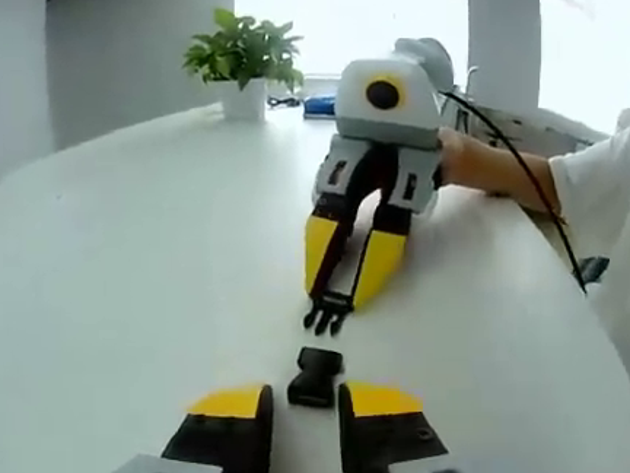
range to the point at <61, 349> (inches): 5.1
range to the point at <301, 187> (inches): 14.1
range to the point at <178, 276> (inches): 7.9
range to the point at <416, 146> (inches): 8.5
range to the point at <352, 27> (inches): 76.7
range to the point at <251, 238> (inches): 9.9
